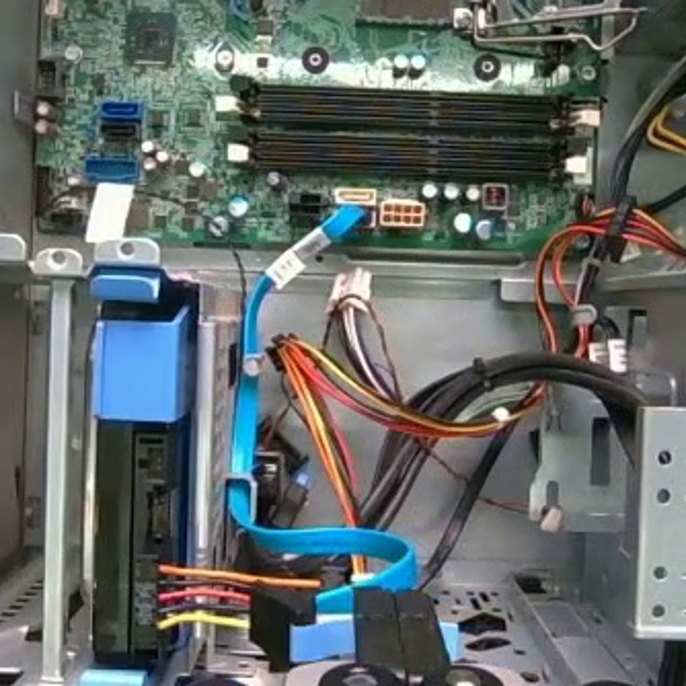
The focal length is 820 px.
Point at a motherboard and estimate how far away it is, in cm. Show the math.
Pixel: (313, 11)
Edge pixels: (45, 15), (599, 31)
Apparent span = sqrt((599 - 45)^2 + (31 - 15)^2) = 554 px
Real span ≈ 24.0 cm
Distance from the camera = focal length * real span / apparent span = 820 * 24.0 / 554 = 35.5 cm
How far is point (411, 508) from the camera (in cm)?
37.0
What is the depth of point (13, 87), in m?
0.33
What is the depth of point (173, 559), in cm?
22.2
